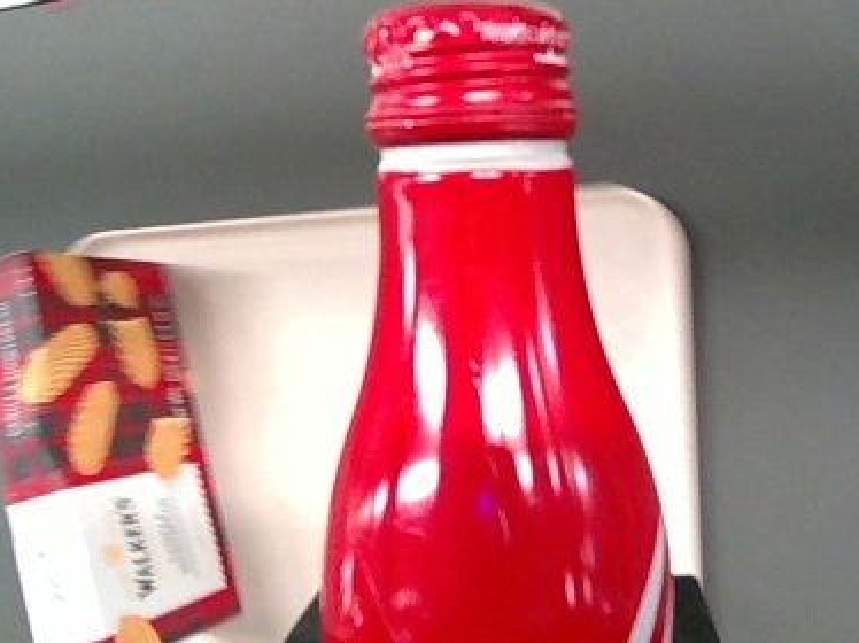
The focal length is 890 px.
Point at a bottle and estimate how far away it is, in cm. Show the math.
Location: (497, 605)
Edge pixels: (350, 431), (635, 431)
Apparent size = 635 - 350 = 285 px
True size ~ 3.9 cm
Depth = focal length * true size / apparent size = 890 * 3.9 / 285 = 12.2 cm
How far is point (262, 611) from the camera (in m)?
0.502
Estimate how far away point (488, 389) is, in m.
0.113
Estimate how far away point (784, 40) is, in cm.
45.7
